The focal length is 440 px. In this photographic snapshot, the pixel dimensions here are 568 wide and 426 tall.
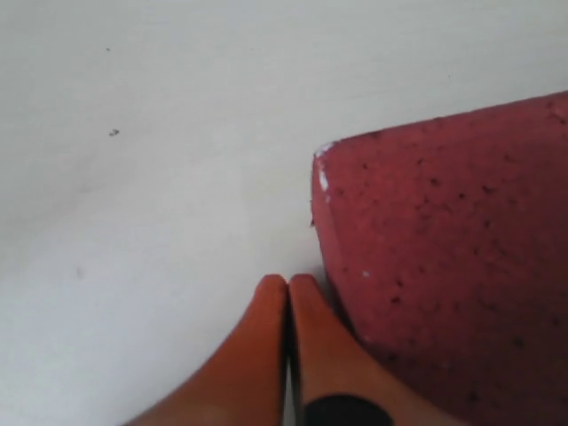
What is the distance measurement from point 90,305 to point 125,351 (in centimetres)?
1.8

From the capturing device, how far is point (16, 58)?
6.41 inches

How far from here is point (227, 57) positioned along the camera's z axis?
0.534ft

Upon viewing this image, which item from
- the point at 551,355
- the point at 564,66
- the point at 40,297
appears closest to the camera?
the point at 551,355

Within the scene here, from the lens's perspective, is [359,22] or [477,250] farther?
[359,22]

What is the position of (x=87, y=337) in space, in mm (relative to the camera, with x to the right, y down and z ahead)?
(-60, 44, 135)

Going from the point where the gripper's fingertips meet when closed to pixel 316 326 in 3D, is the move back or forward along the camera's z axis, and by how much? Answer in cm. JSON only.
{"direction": "back", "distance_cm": 3.2}

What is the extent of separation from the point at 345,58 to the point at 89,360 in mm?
133

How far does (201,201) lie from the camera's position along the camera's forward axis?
147 millimetres

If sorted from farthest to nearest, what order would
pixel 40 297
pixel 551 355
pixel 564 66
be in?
pixel 564 66
pixel 40 297
pixel 551 355

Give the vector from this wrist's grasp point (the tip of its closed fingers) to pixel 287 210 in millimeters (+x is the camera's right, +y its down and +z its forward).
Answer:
(0, -26, 27)

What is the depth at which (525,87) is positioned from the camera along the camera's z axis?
15.9 cm

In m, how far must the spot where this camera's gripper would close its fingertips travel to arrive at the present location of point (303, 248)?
0.027

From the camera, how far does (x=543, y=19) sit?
16.7 centimetres

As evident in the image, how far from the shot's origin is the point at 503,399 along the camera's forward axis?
0.094m

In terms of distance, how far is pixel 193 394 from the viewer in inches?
2.58

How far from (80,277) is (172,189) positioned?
40mm

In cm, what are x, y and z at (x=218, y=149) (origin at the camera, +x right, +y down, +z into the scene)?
(-2.2, -1.5, 15.3)

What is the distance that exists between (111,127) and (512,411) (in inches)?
5.64

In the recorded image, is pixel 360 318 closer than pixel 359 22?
Yes

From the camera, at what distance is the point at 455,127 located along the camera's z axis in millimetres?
105

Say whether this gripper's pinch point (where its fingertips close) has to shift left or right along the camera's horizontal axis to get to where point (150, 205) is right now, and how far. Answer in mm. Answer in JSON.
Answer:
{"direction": "left", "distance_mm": 46}

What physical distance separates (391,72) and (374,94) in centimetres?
1.1

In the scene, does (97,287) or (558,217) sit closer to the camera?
(558,217)

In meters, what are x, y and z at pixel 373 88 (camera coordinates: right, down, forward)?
(0.033, -0.038, 0.159)

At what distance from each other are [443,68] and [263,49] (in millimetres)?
67

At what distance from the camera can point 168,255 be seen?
142 mm
